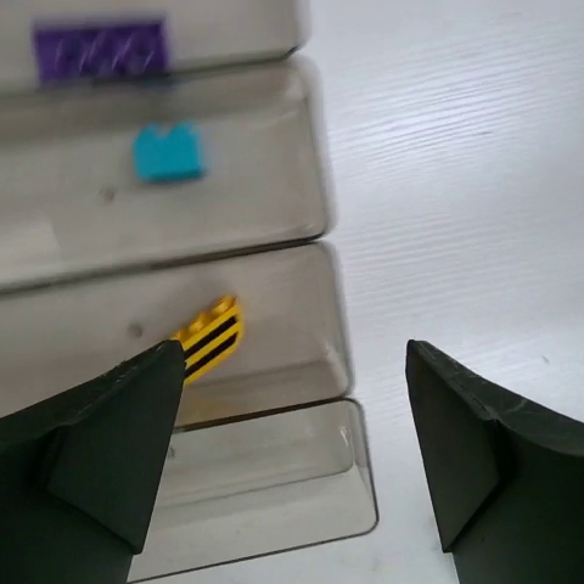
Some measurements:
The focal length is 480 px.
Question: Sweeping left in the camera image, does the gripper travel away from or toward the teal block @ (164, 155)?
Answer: toward

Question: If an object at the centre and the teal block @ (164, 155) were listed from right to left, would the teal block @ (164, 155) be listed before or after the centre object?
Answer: after

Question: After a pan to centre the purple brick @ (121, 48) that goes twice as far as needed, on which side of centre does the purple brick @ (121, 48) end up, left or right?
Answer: right

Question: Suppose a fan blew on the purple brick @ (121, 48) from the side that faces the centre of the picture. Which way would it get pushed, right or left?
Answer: left

